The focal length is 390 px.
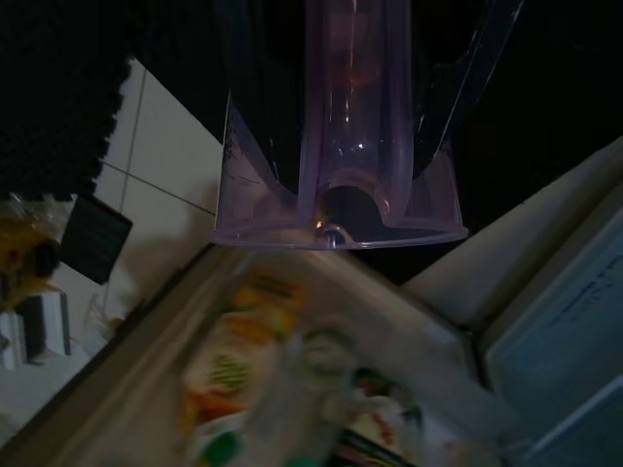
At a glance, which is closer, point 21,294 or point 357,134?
point 357,134

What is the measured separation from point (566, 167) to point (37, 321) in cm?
124.4

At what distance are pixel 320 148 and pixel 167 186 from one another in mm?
797

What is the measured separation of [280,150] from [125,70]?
78.2 cm

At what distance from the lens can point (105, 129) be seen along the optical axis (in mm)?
777

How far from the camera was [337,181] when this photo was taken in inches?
3.55

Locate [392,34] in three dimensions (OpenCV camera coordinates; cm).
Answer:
(1.5, -3.9, 7.1)

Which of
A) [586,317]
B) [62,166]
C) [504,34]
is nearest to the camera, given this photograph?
[504,34]

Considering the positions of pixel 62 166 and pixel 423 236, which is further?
pixel 62 166

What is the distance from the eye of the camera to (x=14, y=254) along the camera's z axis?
0.823 metres

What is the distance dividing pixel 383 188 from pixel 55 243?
40.21 inches

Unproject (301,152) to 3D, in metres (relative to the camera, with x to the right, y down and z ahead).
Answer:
(-0.002, -0.018, 0.080)

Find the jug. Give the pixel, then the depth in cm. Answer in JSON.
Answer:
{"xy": [341, 146], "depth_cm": 8.6}

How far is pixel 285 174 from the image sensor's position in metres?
0.087

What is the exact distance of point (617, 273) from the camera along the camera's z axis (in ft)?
1.892

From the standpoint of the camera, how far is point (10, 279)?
0.829 m

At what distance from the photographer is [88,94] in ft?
2.305

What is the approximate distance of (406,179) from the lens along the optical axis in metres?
0.085
